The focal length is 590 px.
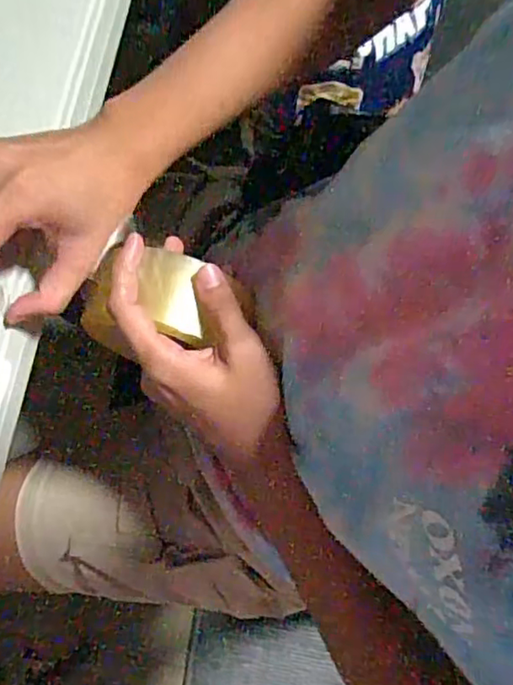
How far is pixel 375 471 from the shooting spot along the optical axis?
265 millimetres

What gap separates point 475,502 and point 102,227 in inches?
9.84

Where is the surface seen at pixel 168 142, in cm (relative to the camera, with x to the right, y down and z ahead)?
(-5.9, -12.4, 38.2)

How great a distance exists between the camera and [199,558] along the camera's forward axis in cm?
48.0

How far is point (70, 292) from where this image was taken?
358 mm

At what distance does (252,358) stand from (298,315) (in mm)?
37

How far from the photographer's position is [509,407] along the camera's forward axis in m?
0.211

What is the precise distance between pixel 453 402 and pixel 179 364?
0.531 ft

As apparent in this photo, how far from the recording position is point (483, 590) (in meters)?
0.211

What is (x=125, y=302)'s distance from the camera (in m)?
0.339

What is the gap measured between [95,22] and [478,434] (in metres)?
0.447

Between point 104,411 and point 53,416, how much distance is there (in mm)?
45

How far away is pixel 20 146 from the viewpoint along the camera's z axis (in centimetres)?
32.5

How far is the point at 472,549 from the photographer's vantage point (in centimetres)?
21.4

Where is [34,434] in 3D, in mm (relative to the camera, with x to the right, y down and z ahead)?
(-201, 86, 508)

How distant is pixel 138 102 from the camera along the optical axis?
1.239 ft

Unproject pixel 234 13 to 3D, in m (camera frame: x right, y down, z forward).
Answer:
(-0.017, -0.203, 0.388)
